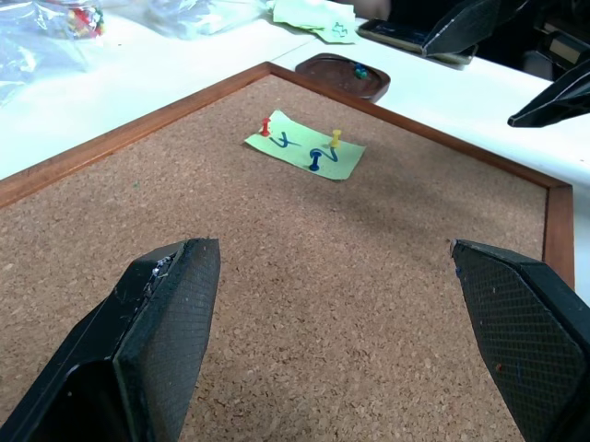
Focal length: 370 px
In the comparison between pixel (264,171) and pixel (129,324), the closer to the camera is pixel (129,324).
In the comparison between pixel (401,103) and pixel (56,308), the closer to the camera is pixel (56,308).
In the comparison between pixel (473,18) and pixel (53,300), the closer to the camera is pixel (53,300).
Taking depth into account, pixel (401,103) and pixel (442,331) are 272 mm apart.
